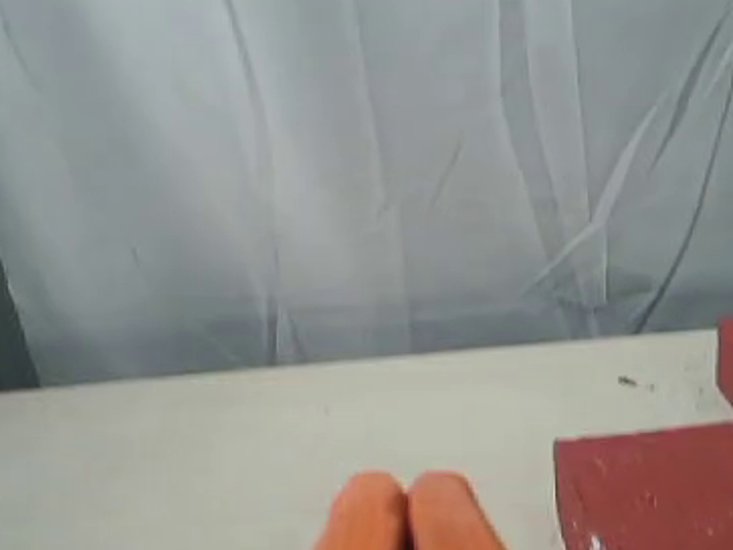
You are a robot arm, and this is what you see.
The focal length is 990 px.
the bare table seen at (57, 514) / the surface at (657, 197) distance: 18.4 in
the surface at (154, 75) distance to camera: 28.1 in
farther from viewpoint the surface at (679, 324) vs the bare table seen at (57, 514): the surface at (679, 324)
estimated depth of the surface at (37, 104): 28.7 in
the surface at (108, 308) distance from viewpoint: 30.9 in
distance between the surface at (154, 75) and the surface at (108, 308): 7.5 in
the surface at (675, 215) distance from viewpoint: 29.2 in
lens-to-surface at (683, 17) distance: 27.0 in
